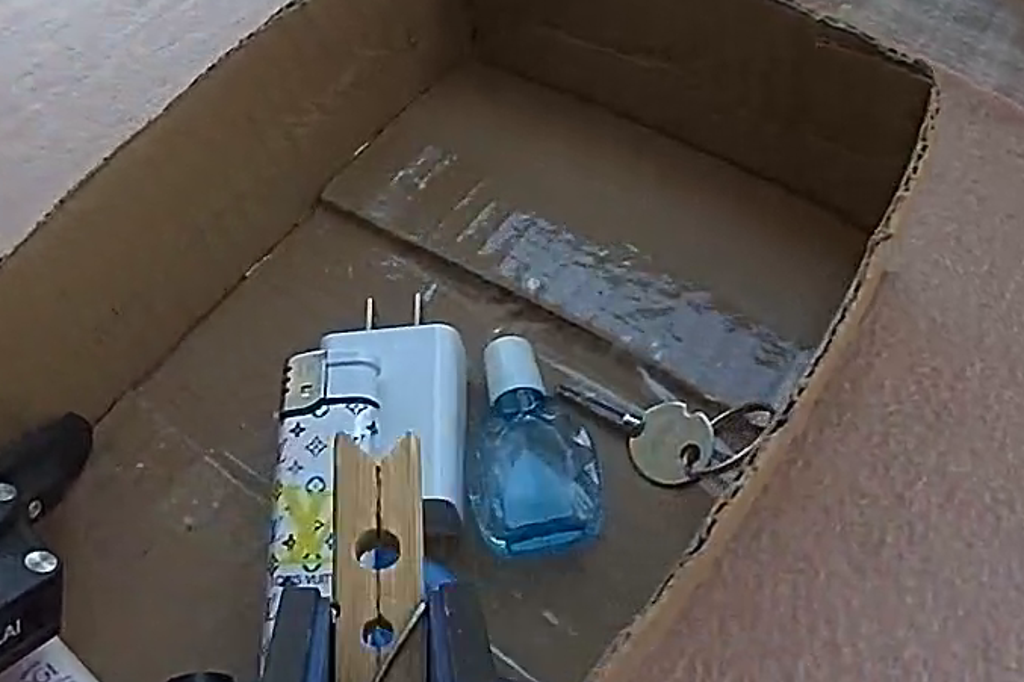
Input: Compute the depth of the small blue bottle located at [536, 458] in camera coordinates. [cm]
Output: Around 20.7 centimetres.
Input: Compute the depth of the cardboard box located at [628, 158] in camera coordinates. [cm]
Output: Around 26.9 centimetres.
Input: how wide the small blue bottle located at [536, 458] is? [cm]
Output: Somewhere near 2.7 centimetres.
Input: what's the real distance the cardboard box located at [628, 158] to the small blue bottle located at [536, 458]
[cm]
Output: I get 11.2 centimetres.
